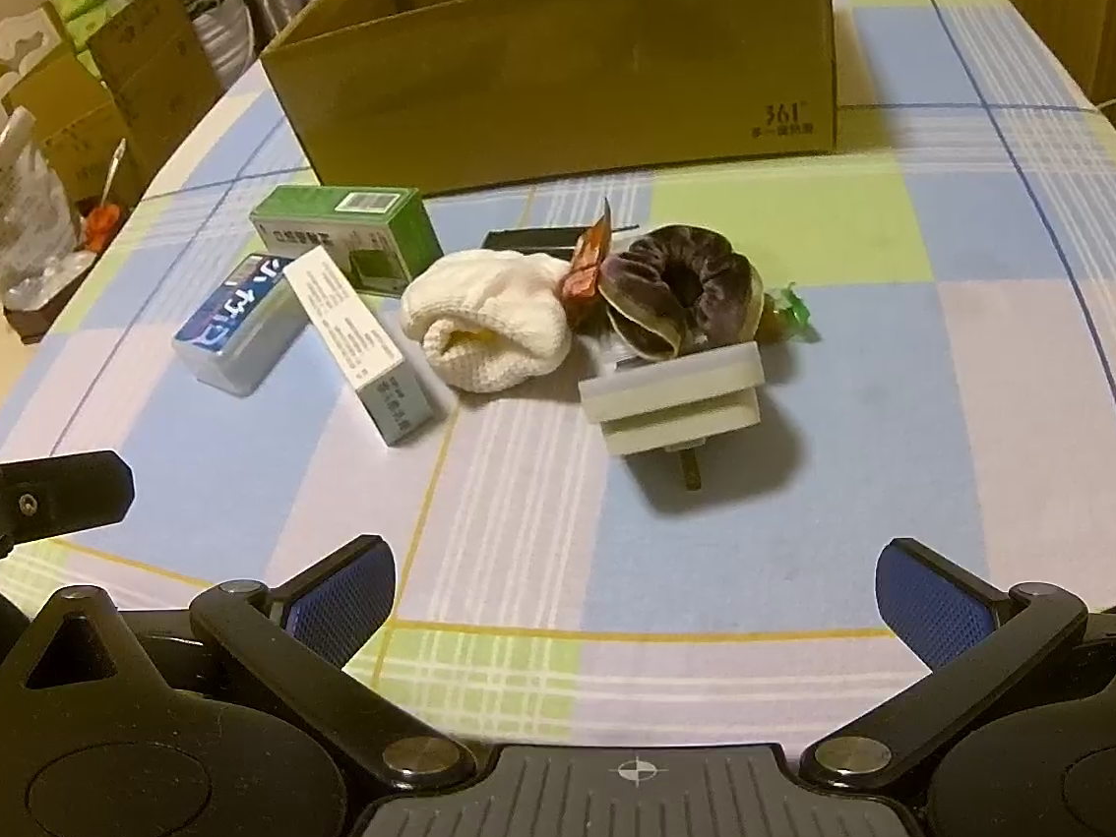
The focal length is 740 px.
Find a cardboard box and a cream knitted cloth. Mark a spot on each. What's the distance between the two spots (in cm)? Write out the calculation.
Cardboard box: pixel (624, 26), depth ≈ 36.3 cm
Cream knitted cloth: pixel (487, 319), depth ≈ 30.5 cm
Offset across the image ≈ 17.1 cm
Depth offset = 36.3 − 30.5 = 5.8 cm
Total distance = √(offset across the image² + depth offset²) = √(17.1² + 5.8²) = 18.1 cm
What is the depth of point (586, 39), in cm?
37.0
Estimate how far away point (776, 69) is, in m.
0.38
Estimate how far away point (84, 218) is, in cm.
106.9
